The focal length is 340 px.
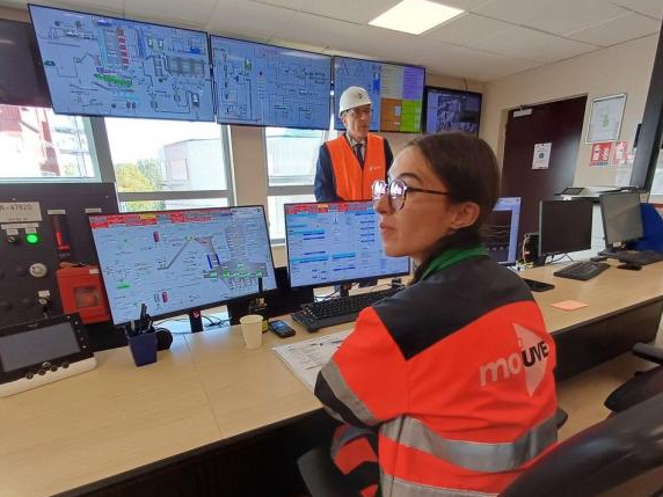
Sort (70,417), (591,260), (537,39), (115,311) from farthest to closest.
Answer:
(537,39), (591,260), (115,311), (70,417)

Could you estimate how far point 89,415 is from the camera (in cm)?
87

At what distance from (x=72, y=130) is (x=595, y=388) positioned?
15.0ft

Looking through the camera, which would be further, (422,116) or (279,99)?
(422,116)

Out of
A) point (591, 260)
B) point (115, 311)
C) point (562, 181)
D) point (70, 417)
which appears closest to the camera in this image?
point (70, 417)

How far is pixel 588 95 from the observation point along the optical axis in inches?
150

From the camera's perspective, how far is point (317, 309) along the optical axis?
4.60 ft

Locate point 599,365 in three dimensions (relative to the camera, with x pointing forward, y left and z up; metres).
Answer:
(2.28, -1.86, -0.81)

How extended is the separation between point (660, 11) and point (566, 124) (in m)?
1.46

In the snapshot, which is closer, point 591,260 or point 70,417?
point 70,417

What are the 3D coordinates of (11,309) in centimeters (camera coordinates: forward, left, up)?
(118, 105, -20)

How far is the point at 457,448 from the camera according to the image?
591 millimetres

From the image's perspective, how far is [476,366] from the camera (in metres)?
0.59

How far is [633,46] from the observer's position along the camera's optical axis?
339 centimetres

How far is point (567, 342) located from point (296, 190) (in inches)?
124

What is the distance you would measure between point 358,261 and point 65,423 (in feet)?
3.58

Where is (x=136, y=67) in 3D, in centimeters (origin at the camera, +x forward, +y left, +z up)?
(292, 160, 149)

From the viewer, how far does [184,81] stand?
3.09 meters

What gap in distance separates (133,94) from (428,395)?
334 cm

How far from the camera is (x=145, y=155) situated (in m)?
3.58

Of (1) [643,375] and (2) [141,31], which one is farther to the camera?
(2) [141,31]

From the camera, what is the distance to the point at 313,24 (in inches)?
126

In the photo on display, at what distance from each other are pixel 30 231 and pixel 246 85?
263 centimetres
